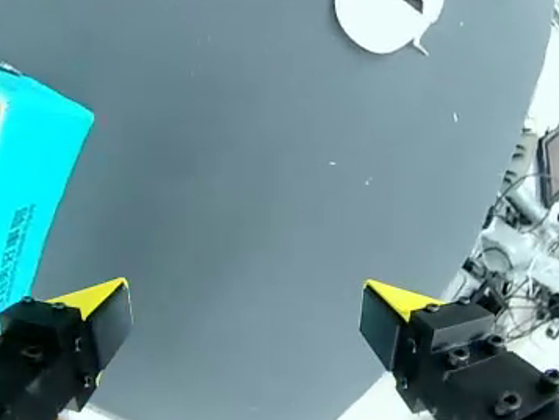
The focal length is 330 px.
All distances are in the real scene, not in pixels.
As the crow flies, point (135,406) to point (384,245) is 15 in.
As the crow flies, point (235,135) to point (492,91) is 13 in.
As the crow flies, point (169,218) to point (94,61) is 7 in.
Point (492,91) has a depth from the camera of 13 in.
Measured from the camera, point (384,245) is 14 in away.
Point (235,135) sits 12 in from the camera.
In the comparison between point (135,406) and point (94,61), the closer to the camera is point (94,61).
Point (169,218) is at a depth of 12 in.
